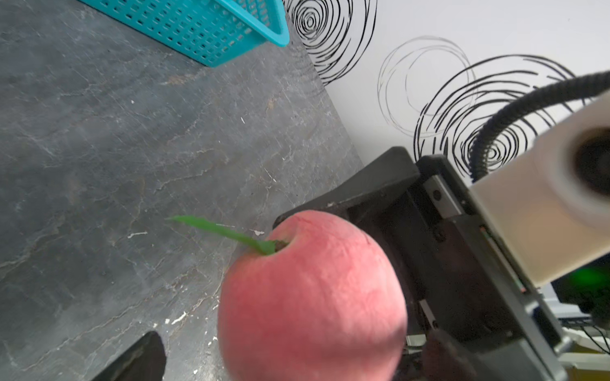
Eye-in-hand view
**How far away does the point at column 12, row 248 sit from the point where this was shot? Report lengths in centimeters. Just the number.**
16.2

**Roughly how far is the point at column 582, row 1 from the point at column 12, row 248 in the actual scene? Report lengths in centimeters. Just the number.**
79.8

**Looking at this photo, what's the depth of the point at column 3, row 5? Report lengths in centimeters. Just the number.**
19.9

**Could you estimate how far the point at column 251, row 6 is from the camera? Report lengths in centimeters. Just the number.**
36.2

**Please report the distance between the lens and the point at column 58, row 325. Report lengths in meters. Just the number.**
0.167

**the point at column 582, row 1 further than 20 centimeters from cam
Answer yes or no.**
yes

